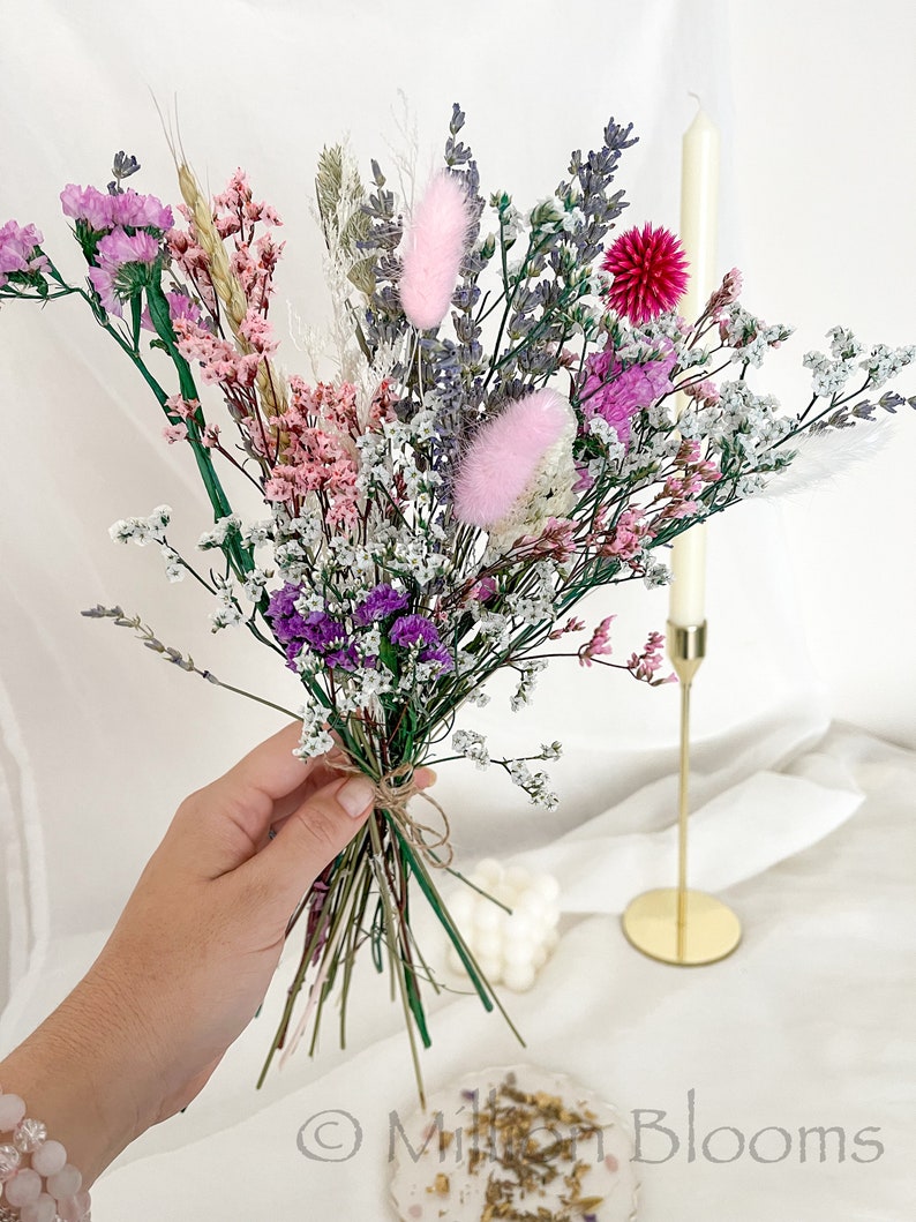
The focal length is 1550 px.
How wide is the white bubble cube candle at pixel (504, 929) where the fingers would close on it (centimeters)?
6
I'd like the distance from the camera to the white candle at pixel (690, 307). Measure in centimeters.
62
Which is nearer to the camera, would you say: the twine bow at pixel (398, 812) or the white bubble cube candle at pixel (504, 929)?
twine bow
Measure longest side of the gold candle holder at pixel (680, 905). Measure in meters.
0.16
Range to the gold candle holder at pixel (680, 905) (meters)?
0.74
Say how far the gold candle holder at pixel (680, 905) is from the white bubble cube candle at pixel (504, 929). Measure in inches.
3
